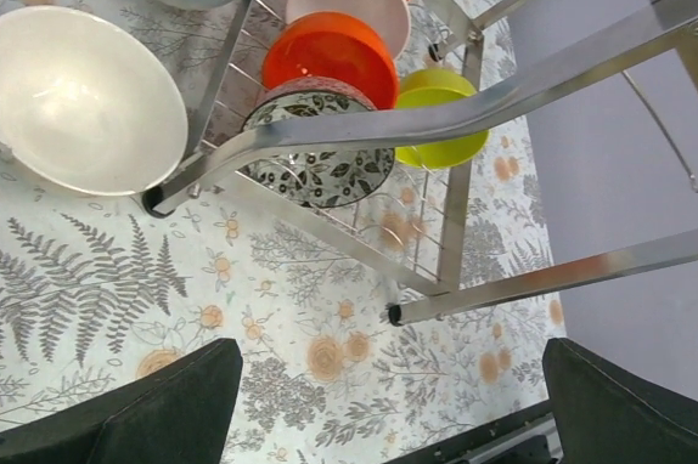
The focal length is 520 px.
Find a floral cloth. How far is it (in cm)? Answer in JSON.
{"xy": [54, 292], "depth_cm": 33.2}
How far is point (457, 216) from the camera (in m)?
0.560
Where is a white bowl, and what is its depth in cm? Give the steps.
Pixel: (76, 95)
Edge pixels: (35, 173), (119, 29)
Size in the image = sqrt((119 - 35)^2 + (173 - 29)^2) = 167 px
Actual size ≈ 10.7 cm
Distance = focal length * actual size / size in the image = 520 * 10.7 / 167 = 33.3 cm
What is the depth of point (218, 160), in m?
0.319
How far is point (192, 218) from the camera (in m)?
0.411
